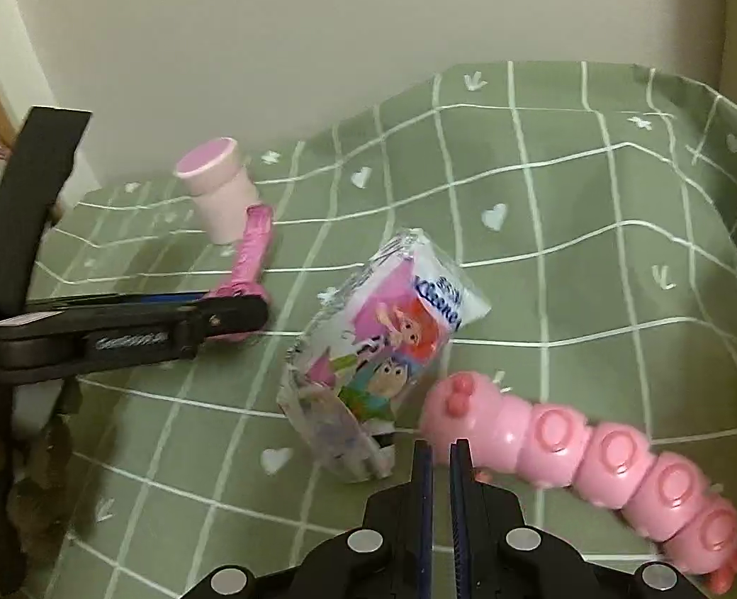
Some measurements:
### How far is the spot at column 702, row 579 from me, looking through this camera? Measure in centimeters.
9.9

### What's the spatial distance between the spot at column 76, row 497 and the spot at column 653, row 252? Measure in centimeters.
33.5

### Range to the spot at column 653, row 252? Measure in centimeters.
16.5

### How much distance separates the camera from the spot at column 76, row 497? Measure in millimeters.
200

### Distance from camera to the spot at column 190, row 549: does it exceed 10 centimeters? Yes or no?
yes

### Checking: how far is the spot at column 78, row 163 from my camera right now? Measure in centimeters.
40.9

